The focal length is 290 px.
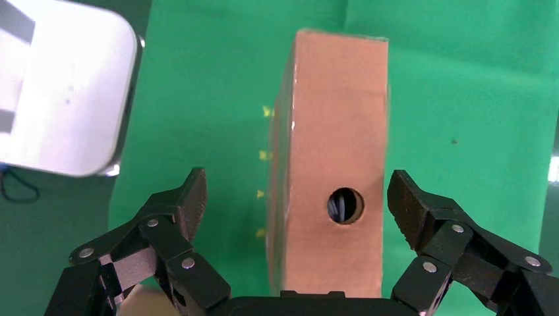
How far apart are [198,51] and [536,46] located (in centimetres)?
46.5

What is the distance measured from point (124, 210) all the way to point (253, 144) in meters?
0.187

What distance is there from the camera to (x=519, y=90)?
1.293 feet

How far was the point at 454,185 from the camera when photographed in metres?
0.392

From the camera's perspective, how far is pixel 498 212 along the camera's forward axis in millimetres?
392

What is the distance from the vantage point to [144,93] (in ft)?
1.238

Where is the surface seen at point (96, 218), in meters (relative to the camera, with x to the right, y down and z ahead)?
(-0.274, 0.086, 0.422)

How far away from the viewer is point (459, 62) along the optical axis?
395 millimetres

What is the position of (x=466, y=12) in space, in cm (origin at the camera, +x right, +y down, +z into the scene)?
(25.8, -20.7, 39.7)

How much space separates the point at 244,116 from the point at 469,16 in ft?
1.123

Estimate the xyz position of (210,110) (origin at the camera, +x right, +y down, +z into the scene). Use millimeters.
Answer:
(-93, -67, 376)

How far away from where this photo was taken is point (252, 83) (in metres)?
0.378

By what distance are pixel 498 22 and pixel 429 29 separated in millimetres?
99

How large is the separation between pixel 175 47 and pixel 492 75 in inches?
17.14

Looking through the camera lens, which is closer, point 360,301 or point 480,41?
point 360,301

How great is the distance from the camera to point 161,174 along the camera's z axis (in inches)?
14.69

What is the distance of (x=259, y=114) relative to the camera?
0.377 m

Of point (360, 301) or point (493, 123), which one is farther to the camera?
point (493, 123)

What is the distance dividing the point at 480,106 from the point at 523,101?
60 mm

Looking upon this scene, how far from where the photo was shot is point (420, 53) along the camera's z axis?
393mm

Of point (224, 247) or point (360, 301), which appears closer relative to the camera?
point (360, 301)
